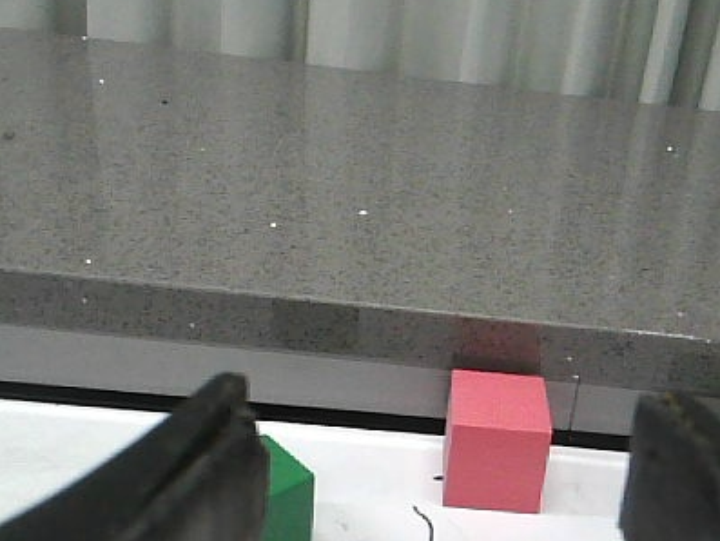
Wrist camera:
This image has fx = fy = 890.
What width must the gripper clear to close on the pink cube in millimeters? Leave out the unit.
62
